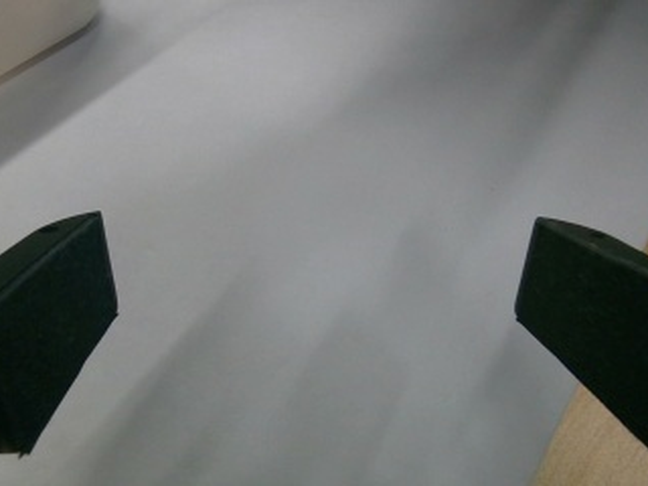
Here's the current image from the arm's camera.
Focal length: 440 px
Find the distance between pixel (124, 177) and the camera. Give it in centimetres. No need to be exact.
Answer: around 15 centimetres
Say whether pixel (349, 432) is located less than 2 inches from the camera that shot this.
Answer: no
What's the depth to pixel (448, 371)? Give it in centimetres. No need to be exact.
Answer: around 13 centimetres
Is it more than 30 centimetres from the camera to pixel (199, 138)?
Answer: no
